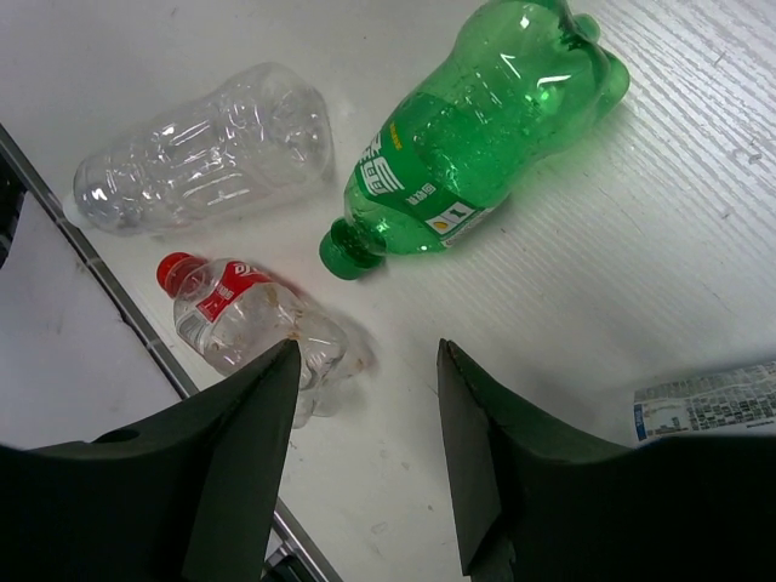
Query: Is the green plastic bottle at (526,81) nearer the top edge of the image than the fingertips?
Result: yes
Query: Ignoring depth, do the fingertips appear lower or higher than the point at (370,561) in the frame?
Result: higher
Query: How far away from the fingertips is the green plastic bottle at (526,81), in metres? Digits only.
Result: 0.104
